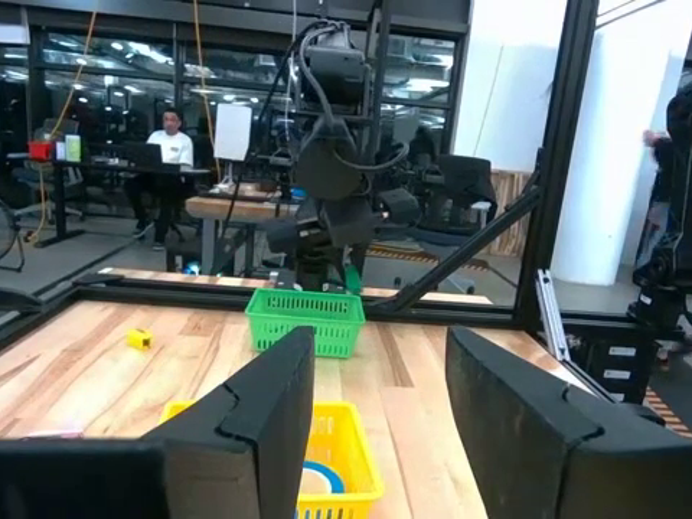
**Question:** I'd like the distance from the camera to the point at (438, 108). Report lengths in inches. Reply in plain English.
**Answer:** Seen from the camera, the point at (438, 108) lies at a depth of 182.3 inches.

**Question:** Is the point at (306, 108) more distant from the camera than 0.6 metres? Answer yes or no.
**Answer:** no

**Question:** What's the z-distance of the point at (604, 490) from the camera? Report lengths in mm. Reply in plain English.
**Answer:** Along the camera's viewing axis, the point at (604, 490) is 53 millimetres out.

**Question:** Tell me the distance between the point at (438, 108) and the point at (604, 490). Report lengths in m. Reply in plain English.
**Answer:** Measured point to point, the point at (438, 108) and the point at (604, 490) are 4.902 metres apart.

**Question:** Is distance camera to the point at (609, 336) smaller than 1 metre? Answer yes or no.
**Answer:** yes

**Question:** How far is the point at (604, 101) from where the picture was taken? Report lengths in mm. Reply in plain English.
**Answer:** In camera coordinates, the point at (604, 101) has a depth of 3641 millimetres.

